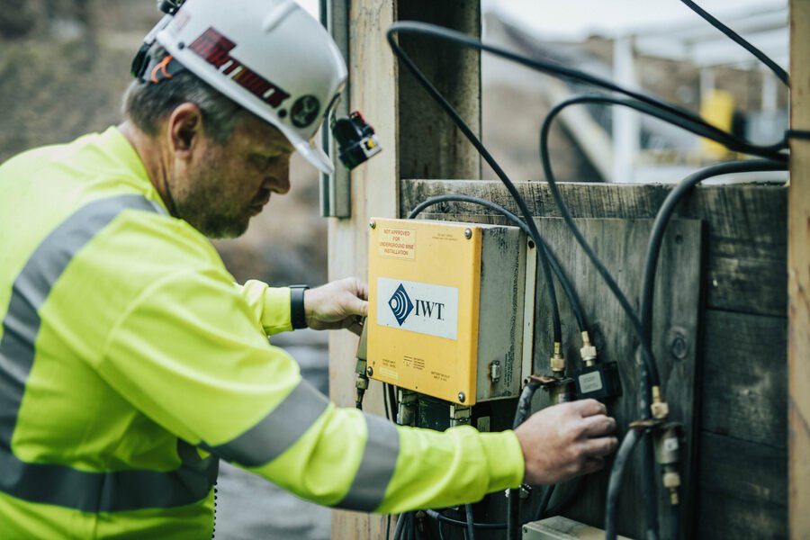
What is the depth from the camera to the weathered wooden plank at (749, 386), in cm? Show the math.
Opposite edges: (745, 314), (743, 440)
Actual size across the view ≈ 21.1 cm
Apparent size = sqrt((745 - 743)^2 + (440 - 314)^2) = 126 px
Focal length ≈ 770 px
Distance = focal length * actual size / apparent size = 770 * 21.1 / 126 = 128.9 cm
